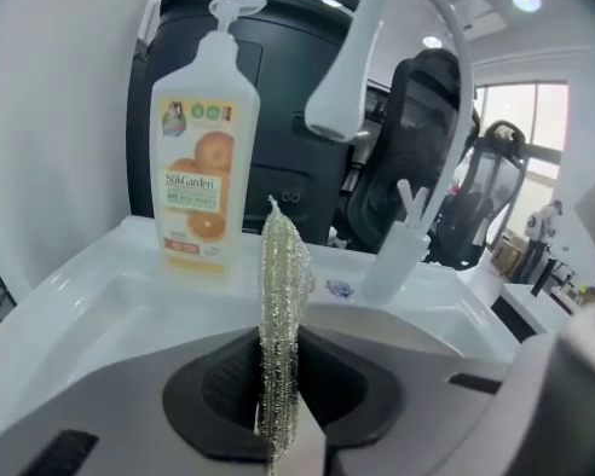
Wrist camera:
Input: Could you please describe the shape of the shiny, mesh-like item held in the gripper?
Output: It is long and narrow, with a pointed tip at the top.
Input: Which of the surface at (x=371, y=236) and the scrubber seen at (x=284, y=299) is the camera farther from?
Output: the surface at (x=371, y=236)
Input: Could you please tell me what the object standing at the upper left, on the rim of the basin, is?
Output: A pump bottle
Input: depth of the soap bottle seen at (x=201, y=167)
Output: 14.0 cm
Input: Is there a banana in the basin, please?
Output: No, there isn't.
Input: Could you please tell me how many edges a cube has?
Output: Twelve edges
